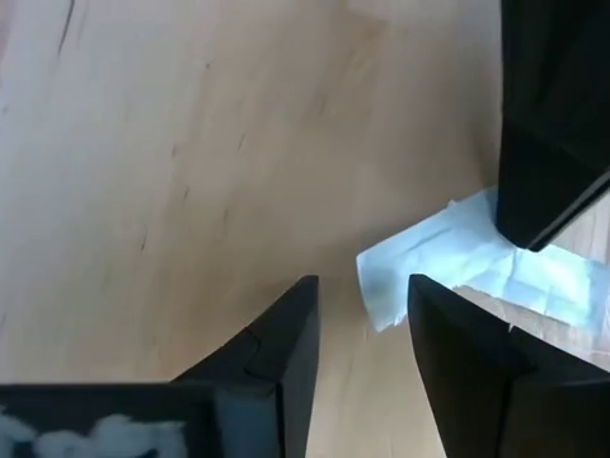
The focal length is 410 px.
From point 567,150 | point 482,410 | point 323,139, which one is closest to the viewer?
point 482,410

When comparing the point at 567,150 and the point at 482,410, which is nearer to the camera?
the point at 482,410

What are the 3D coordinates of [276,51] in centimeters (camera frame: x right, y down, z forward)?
(-0.7, -4.6, 10.8)

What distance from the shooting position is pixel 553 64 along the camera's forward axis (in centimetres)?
8.3

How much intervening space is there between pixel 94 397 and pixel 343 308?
8.0 centimetres

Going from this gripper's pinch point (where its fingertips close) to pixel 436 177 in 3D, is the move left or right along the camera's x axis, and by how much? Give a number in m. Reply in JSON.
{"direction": "right", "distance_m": 0.019}

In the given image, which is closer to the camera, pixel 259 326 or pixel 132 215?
pixel 259 326

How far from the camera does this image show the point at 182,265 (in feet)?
0.337

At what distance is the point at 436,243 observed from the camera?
11.4 cm

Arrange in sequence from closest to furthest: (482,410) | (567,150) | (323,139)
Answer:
1. (482,410)
2. (567,150)
3. (323,139)

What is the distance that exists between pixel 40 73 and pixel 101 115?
0.052 ft

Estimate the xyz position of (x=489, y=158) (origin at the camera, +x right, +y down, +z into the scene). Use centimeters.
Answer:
(5.5, -2.1, 11.8)

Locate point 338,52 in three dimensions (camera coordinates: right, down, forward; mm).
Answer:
(9, -48, 111)

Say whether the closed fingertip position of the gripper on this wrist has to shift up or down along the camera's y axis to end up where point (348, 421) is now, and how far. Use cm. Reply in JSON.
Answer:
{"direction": "down", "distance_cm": 3.3}

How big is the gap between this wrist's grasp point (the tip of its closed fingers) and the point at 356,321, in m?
0.008

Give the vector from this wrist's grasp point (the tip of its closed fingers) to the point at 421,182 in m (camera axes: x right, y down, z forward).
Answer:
(0.015, -0.031, 0.006)

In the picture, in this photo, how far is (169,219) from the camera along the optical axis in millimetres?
103

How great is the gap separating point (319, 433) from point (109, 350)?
0.183ft

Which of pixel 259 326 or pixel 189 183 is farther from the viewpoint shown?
pixel 189 183

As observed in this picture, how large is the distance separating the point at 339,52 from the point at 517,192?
61 millimetres

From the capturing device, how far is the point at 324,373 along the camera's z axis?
0.108m

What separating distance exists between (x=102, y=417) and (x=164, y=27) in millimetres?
96

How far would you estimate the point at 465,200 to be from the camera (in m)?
0.116

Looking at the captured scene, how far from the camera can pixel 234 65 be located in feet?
0.349

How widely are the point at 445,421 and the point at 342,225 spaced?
52 millimetres

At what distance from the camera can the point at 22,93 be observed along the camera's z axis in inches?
3.85

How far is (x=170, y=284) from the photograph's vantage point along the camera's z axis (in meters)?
0.102
